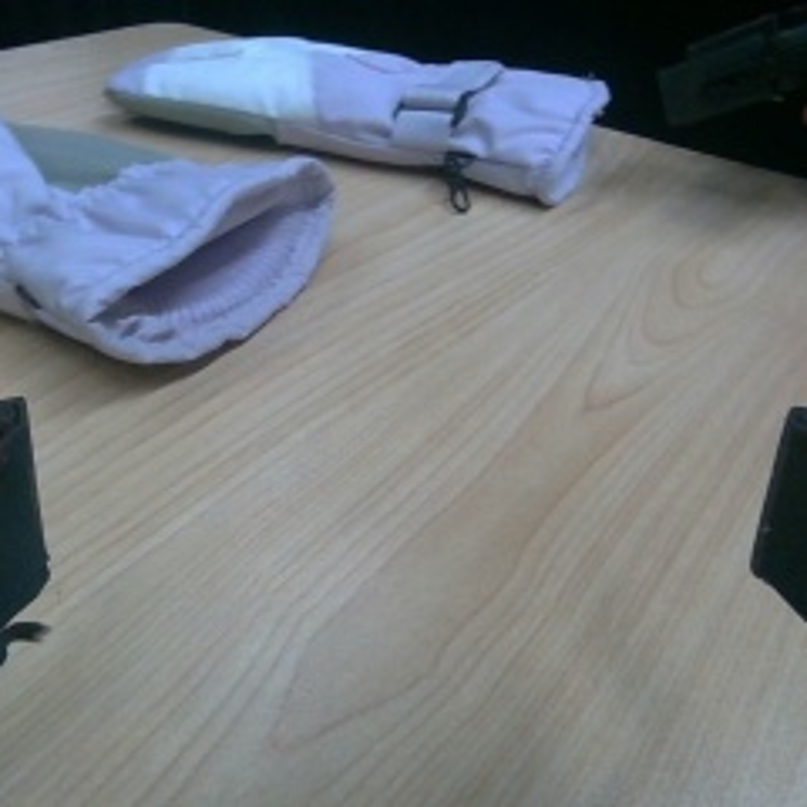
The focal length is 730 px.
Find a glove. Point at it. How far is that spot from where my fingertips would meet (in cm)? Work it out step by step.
Where the fingertips would meet: at (392, 452), depth: about 11.4 cm
Glove: at (489, 122), depth: about 31.0 cm
Ahead = object depth - fingertip depth = 31.0 - 11.4 = 19.6 cm
Right of the fingertips: about 5.8 cm
Down from the fingertips: about -12.7 cm
Total distance = sqrt(ahead^2 + right^2 + down^2) = sqrt(19.6^2 + 5.8^2 + (-12.7)^2) = 24.1 cm
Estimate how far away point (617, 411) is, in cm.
20.8
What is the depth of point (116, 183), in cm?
21.9
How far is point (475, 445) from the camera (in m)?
0.194
